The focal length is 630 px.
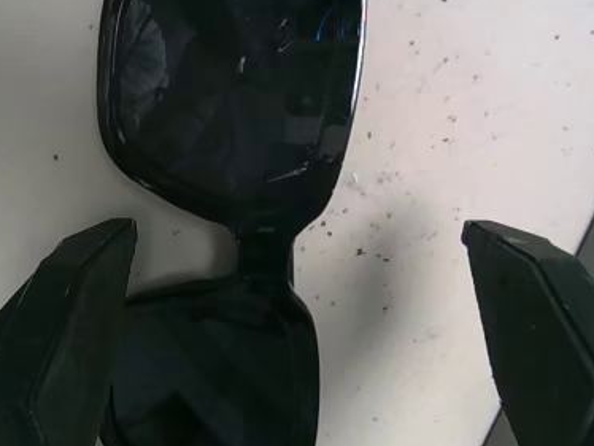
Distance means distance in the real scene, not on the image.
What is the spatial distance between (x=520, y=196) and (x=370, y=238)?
1.69 inches

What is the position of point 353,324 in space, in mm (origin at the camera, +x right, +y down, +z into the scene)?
(14, 26, 165)

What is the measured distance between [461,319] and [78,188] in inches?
4.25

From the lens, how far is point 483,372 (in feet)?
0.613

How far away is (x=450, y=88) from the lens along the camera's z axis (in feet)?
0.498

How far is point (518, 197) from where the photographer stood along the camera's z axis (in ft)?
0.557

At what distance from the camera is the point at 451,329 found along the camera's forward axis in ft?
0.582

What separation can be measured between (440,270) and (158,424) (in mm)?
82

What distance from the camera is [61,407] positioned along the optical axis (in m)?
0.085

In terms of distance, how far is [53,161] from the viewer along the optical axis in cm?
12.5

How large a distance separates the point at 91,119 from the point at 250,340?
2.24 inches

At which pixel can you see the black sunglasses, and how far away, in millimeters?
[240, 76], 121 millimeters

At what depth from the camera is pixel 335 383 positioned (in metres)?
0.170

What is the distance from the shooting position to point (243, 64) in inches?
4.74

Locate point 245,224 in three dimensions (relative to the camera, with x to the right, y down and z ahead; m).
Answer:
(-0.011, 0.000, 0.129)

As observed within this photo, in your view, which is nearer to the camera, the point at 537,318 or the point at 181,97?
the point at 537,318

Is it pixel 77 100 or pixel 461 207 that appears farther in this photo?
pixel 461 207

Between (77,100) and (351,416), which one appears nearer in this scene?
(77,100)
